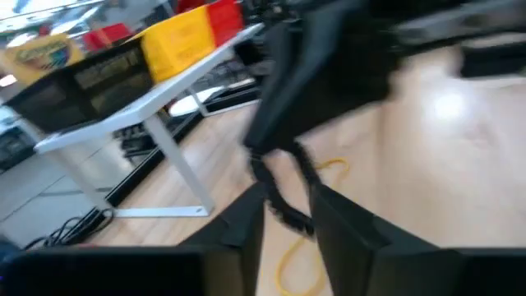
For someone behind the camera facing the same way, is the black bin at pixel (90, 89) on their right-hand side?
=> No
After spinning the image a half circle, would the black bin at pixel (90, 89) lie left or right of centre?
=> Right
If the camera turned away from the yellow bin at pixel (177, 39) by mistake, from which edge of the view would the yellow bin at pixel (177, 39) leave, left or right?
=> Left
